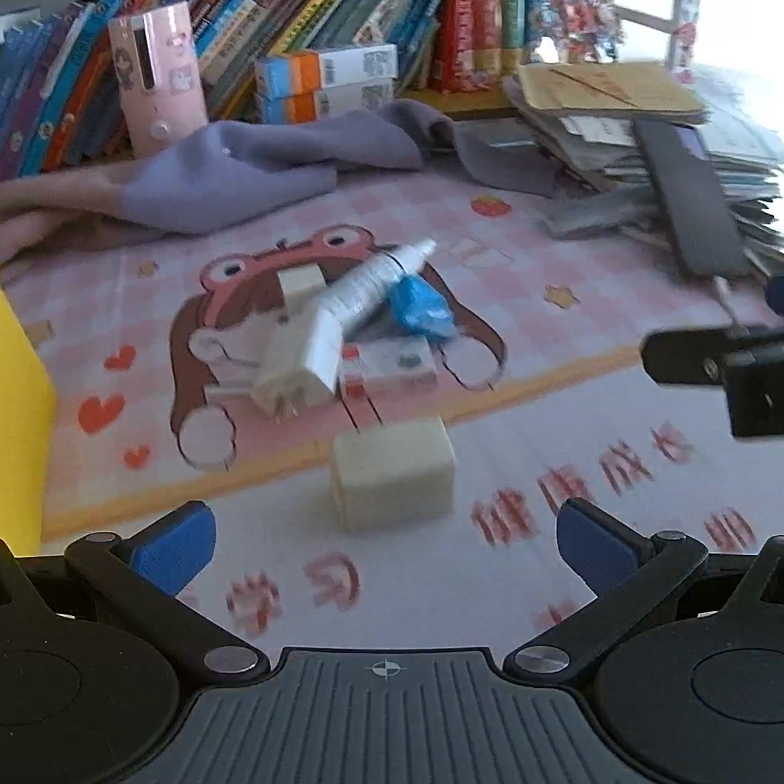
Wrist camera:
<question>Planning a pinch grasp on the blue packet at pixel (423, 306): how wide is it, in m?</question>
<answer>0.047 m</answer>
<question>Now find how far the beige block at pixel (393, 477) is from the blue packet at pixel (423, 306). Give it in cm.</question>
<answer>12.8 cm</answer>
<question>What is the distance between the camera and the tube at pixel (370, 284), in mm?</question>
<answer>326 mm</answer>
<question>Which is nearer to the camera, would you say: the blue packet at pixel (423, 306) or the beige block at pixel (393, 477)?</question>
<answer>The beige block</answer>
